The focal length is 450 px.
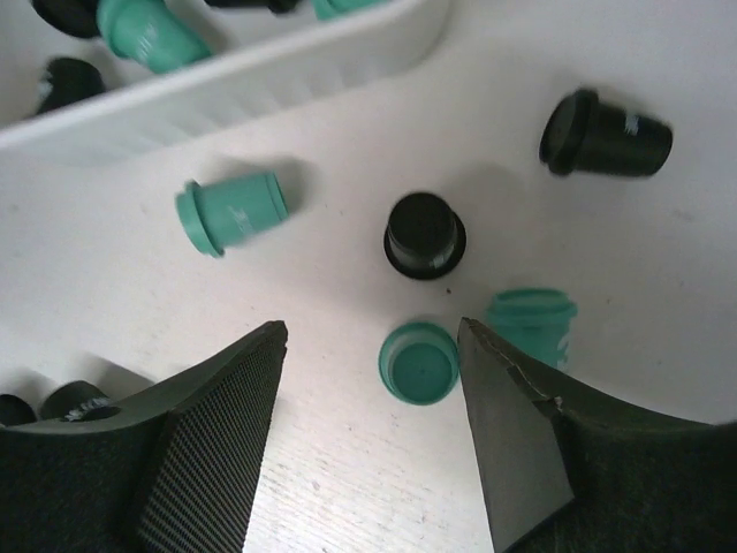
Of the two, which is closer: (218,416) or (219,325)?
(218,416)

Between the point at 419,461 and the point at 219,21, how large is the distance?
0.24m

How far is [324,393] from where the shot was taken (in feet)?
0.70

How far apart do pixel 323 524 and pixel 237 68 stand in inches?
7.78

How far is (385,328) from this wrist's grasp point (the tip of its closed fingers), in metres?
0.06

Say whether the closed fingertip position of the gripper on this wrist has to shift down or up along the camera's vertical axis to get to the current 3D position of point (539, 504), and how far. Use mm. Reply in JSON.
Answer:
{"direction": "down", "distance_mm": 21}

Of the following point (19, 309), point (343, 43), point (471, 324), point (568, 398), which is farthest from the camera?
point (19, 309)

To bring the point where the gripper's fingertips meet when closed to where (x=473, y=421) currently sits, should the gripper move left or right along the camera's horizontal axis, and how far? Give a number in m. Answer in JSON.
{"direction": "right", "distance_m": 0.035}

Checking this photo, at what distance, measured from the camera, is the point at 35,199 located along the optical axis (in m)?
0.24

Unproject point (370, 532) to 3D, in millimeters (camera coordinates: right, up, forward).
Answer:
(-1, -117, 207)

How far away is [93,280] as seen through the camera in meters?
0.23

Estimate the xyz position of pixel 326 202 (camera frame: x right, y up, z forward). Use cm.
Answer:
(-2.2, 3.7, 21.8)

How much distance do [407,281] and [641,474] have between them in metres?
0.16

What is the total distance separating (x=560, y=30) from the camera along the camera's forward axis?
208mm

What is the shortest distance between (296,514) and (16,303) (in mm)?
184

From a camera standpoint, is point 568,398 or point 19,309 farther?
point 19,309

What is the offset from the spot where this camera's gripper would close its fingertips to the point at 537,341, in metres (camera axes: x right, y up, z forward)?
(0.068, -0.006, 0.023)

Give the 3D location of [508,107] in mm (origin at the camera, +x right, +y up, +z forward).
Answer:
(63, 80, 209)

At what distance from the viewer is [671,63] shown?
0.657 feet

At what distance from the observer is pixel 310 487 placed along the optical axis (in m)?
0.21

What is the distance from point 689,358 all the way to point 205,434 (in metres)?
0.20

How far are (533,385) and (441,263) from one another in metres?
0.10

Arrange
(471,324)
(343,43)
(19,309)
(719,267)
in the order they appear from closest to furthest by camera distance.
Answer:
(471,324), (343,43), (719,267), (19,309)

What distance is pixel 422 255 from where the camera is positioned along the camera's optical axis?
170 millimetres

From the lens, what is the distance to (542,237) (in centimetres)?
20.4

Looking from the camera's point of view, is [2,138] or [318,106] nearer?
[2,138]

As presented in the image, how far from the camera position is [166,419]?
0.07 meters
